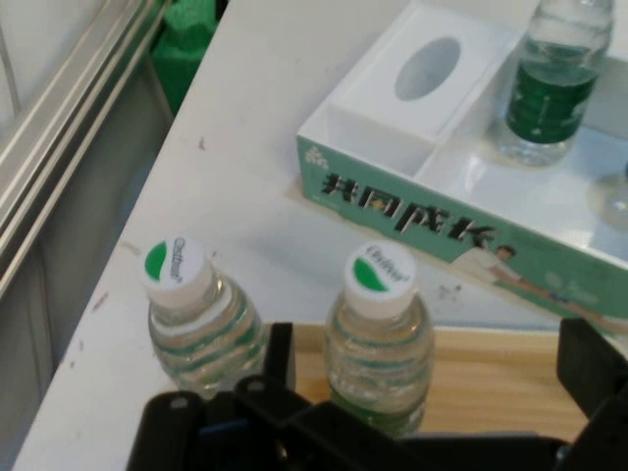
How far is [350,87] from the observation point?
49.9 centimetres

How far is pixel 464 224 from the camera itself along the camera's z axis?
17.06 inches

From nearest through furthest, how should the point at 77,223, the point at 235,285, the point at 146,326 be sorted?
the point at 235,285, the point at 146,326, the point at 77,223

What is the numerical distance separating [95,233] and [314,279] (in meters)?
0.490

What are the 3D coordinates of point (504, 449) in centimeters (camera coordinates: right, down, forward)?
(3.4, 3.9, 10.8)

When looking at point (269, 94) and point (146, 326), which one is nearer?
point (146, 326)

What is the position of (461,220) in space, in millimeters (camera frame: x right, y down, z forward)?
(107, -11, 431)

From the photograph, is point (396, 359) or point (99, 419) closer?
point (396, 359)

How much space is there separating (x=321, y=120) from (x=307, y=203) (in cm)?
8.1

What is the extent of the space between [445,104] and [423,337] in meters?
0.251

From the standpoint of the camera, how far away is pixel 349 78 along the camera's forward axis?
505 mm

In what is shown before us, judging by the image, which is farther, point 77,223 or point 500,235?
point 77,223

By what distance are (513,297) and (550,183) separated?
0.119 m

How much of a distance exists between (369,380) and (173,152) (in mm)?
376

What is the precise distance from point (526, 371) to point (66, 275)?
0.614 meters

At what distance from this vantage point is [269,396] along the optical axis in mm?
126

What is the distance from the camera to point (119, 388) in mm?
451

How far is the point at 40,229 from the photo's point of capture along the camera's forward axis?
2.022ft

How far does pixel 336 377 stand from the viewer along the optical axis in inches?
11.97

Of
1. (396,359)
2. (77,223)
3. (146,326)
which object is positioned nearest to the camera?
(396,359)

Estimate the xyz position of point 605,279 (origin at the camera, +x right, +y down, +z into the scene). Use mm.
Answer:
(191, 29, 393)

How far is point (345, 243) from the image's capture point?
1.661 ft

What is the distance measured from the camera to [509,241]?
1.372 ft
